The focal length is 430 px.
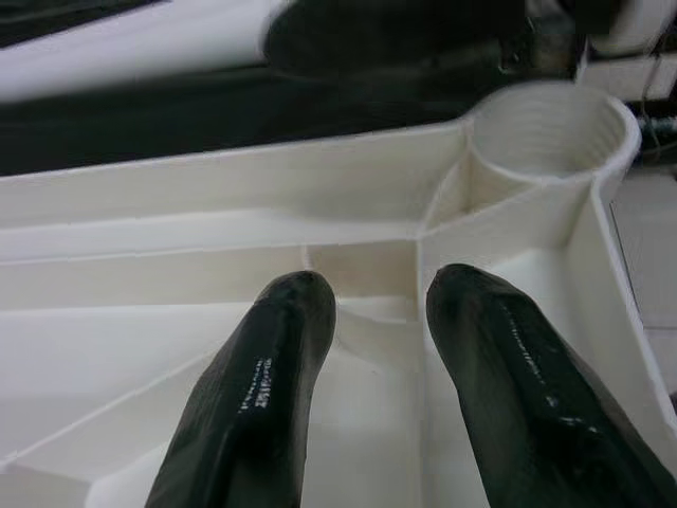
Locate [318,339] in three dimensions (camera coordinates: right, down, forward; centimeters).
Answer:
(-0.5, 1.7, 8.3)

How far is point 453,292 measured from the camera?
74mm

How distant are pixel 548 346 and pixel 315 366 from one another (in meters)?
0.039

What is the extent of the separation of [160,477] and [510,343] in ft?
0.178

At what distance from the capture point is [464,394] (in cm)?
8.2

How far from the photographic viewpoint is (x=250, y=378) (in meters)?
0.061

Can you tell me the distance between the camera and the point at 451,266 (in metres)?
0.093

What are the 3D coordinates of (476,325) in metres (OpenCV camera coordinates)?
(0.022, 0.012, 0.072)

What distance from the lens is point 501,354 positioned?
0.066m

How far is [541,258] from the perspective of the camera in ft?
0.511

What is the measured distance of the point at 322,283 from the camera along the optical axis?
96 millimetres

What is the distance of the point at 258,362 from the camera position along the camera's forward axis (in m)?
0.063

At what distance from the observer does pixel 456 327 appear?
0.079 meters

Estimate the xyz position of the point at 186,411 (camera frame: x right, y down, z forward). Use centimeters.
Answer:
(-2.2, 2.3, 6.1)
